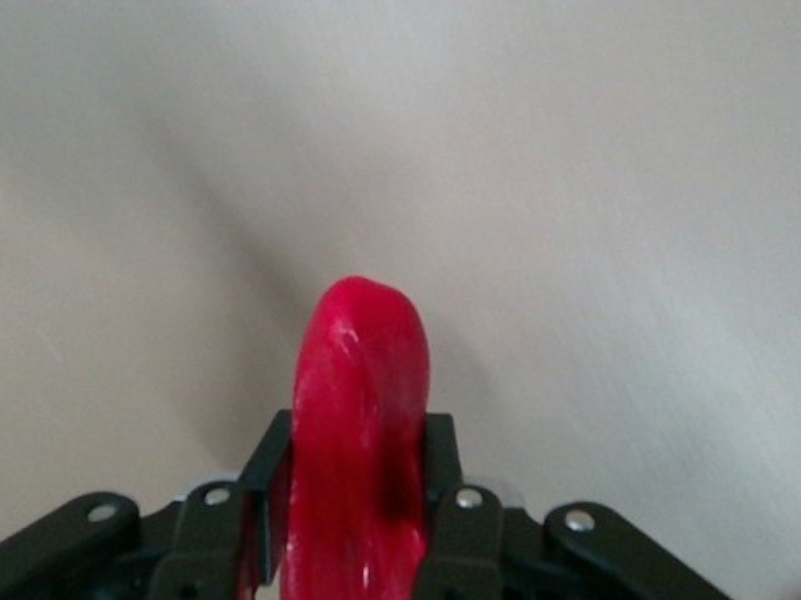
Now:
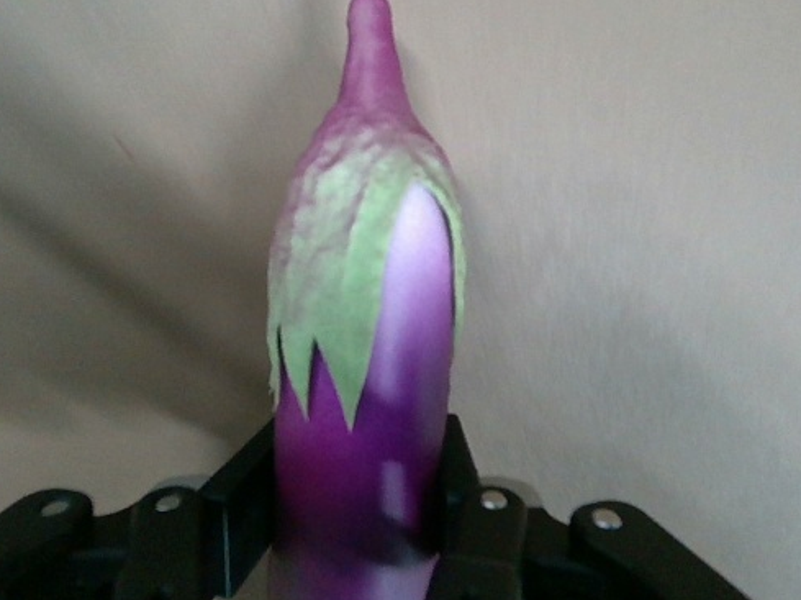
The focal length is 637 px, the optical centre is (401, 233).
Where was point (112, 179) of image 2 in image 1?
[666, 478]
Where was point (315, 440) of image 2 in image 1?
moved
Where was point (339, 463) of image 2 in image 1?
moved
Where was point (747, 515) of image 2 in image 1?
out of view
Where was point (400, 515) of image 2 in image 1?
moved
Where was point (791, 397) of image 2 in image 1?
out of view
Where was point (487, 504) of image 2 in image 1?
on the gripper
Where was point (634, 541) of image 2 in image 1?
on the gripper
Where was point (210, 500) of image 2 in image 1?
on the gripper
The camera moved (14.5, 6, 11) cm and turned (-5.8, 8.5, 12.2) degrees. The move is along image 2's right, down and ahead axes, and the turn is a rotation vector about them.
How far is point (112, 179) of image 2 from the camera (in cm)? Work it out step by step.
Match in image 1: (666, 478)
Lens distortion: small
With the camera's turn undone = (666, 478) rotated by (5.8, -8.5, -12.2) degrees = (591, 350)
Parallax in x = 591 - 112 = 479 px
Pixels from centre = 591 - 401 = 190 px
Depth = (focal length · move right - pixels from centre · move ahead) / parallax = (637 · 14.5 - 190 · 11) / 479 = (9236.5 - 2090) / 479 = 7146.5 / 479 = 14.9 cm
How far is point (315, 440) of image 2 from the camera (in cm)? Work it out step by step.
Match in image 1: it moved, so can't triangulate
Depth by eye ≈ 11.2 cm
